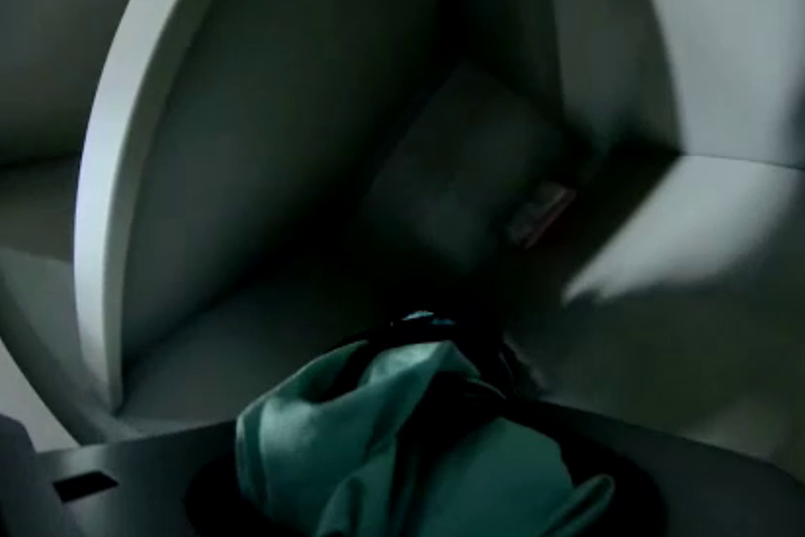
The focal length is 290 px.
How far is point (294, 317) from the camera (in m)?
0.270
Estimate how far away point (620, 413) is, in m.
0.113
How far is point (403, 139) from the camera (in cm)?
36.7
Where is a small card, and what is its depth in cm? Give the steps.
Location: (536, 213)
Opposite edges: (511, 245), (562, 186)
Size in pixels = √((562 − 511)² + (245 − 186)²) = 78 px
Real size ≈ 7.7 cm
Depth = focal length × real size ÷ size in pixels = 290 × 7.7 ÷ 78 = 28.6 cm
